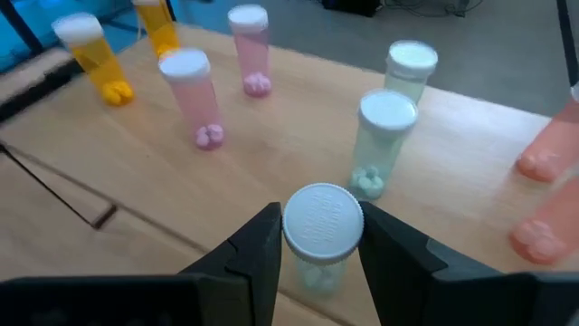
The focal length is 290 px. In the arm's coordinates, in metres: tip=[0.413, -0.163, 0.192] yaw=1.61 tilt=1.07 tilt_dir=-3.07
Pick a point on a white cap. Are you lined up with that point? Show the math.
White cap: at (322, 212)
Where the gripper would land if lowered straight down: (324, 213)
Offset right in the image ≈ -0.001 m
Offset up in the image ≈ -0.007 m
Image right, in the arm's axes = (cos(yaw), sin(yaw)) = (cos(1.61), sin(1.61)) = (-0.039, 0.999)
Image up, in the arm's axes = (-sin(yaw), cos(yaw)) = (-0.999, -0.039)
Move = offset right × image right + offset up × image up = -0.001 × (-0.039, 0.999) + (-0.007) × (-0.999, -0.039) = (0.007, -0.001) m
New position = tip + move = (0.413, -0.163) + (0.007, -0.001) = (0.420, -0.164) m
Distance to move = √(0.007² + (-0.001)²) = 0.007 m
Lined up (within 0.02 m)? 0.007 < 0.02, so yes
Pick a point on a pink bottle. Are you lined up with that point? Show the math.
Pink bottle: at (184, 66)
Where the gripper would land if lowered straight down: (324, 213)
Offset right in the image ≈ -0.071 m
Offset up in the image ≈ 0.085 m
Image right, in the arm's axes = (cos(yaw), sin(yaw)) = (cos(1.61), sin(1.61)) = (-0.039, 0.999)
Image up, in the arm's axes = (-sin(yaw), cos(yaw)) = (-0.999, -0.039)
Move = offset right × image right + offset up × image up = -0.071 × (-0.039, 0.999) + 0.085 × (-0.999, -0.039) = (-0.082, -0.074) m
New position = tip + move = (0.413, -0.163) + (-0.082, -0.074) = (0.331, -0.237) m
Distance to move = √((-0.082)² + (-0.074)²) = 0.110 m
Lined up (within 0.02 m)? 0.110 ≥ 0.02, so no
